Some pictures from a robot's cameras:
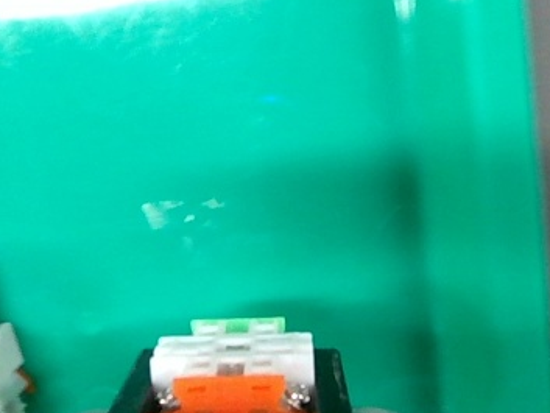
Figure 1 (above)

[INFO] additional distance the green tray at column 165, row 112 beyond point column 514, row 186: 3 cm
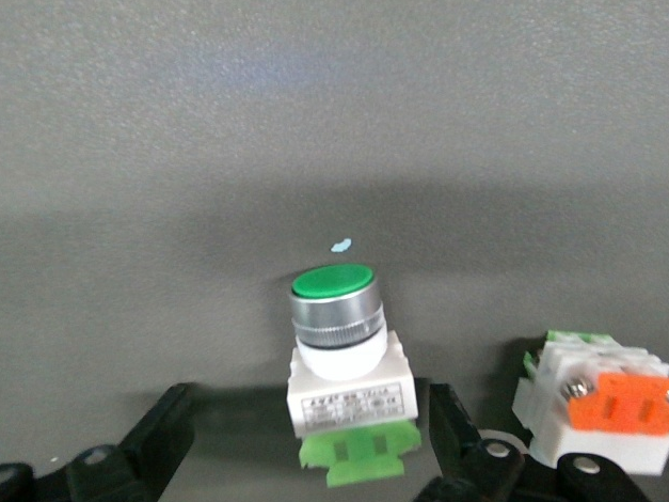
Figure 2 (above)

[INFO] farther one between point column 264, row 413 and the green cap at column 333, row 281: point column 264, row 413
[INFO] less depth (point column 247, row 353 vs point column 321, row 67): point column 321, row 67
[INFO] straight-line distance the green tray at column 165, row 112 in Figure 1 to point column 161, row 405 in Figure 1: 8 cm
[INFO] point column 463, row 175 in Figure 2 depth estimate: 13 cm
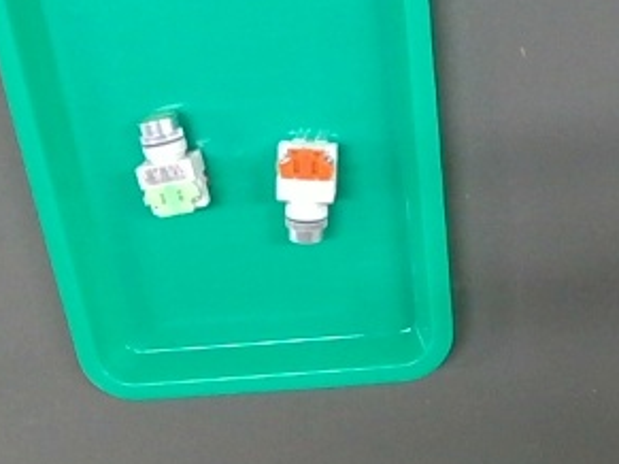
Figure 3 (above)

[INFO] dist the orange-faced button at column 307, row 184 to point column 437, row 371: 18 cm
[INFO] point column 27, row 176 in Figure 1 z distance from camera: 18 cm
